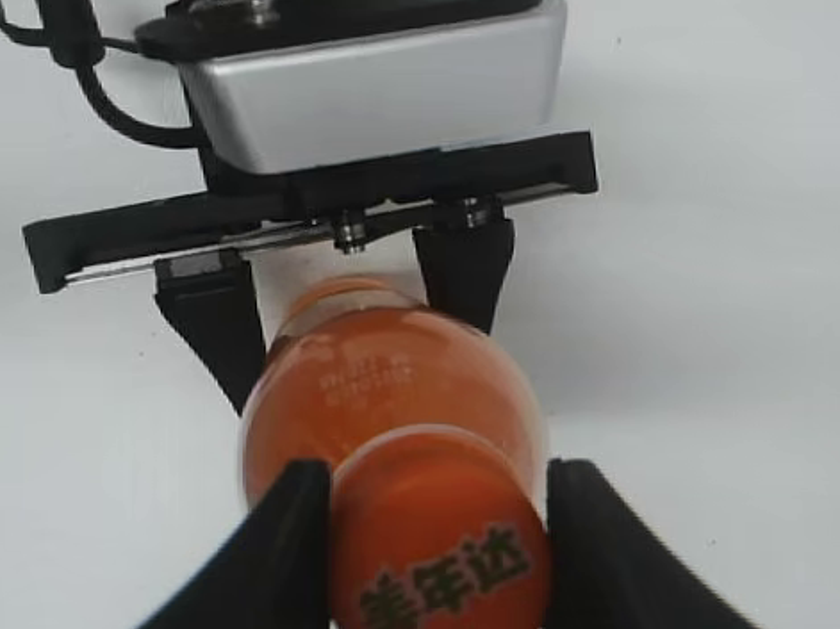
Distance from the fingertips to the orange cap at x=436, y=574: 14 millimetres.
